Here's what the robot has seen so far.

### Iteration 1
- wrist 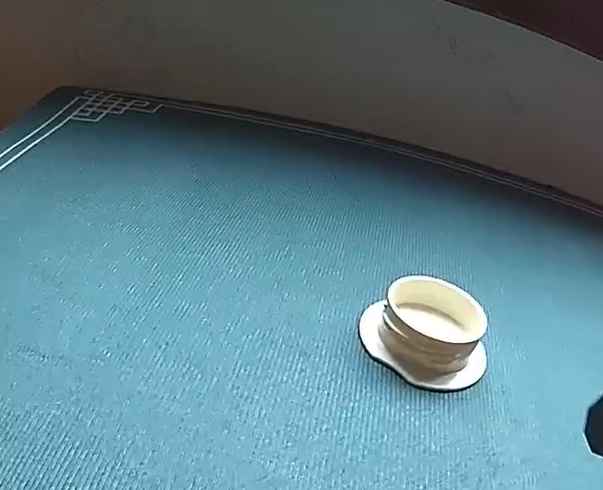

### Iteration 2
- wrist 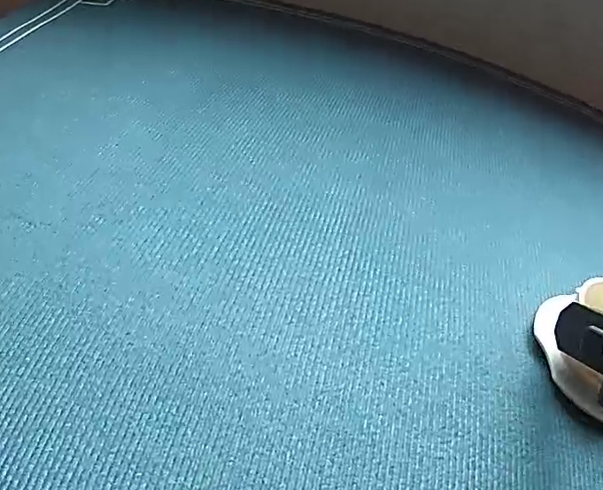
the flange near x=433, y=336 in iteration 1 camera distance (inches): 9
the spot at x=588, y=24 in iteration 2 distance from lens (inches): 17
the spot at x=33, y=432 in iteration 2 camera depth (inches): 5
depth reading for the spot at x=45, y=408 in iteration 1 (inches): 7
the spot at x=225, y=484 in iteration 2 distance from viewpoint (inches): 5
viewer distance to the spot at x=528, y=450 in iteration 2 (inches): 6
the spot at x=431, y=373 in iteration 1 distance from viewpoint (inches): 9
